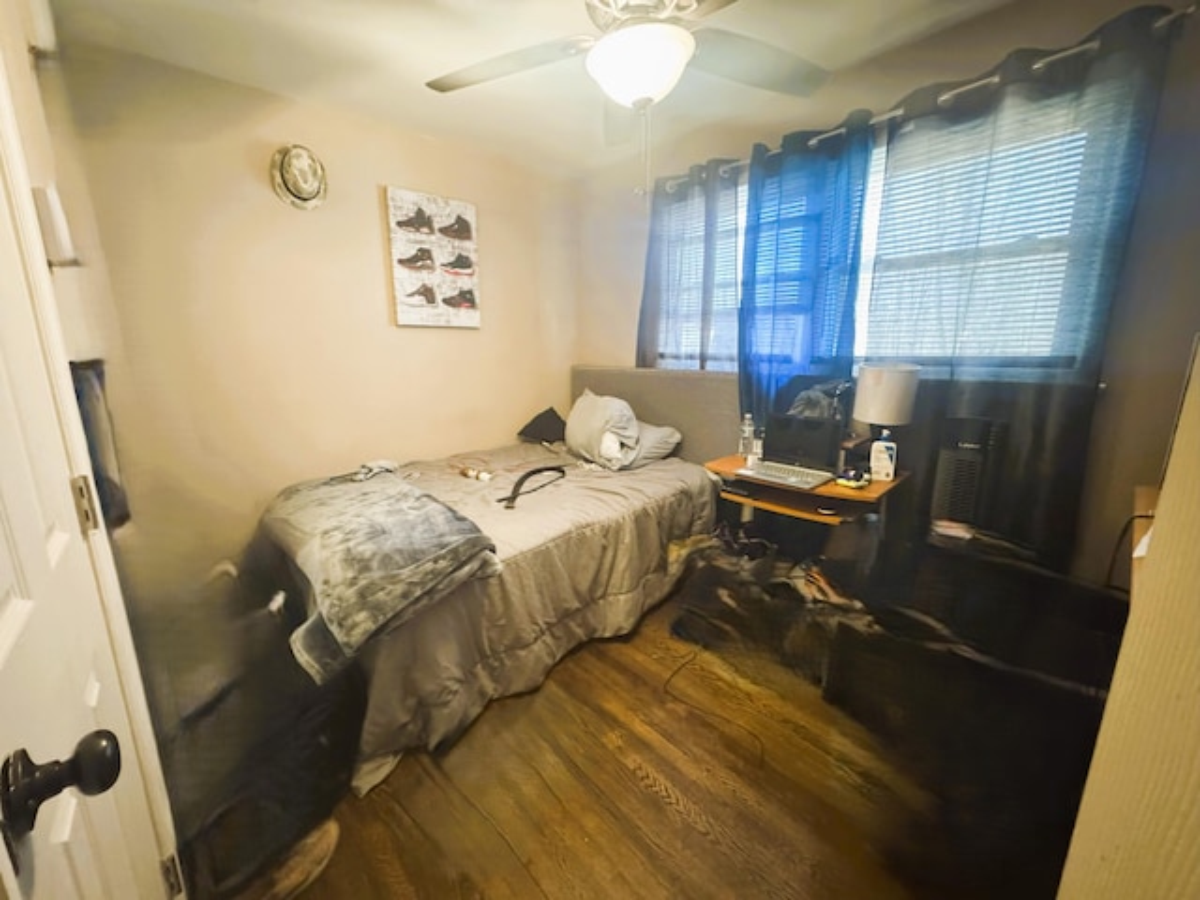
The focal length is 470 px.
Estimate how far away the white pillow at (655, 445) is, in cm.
277.0
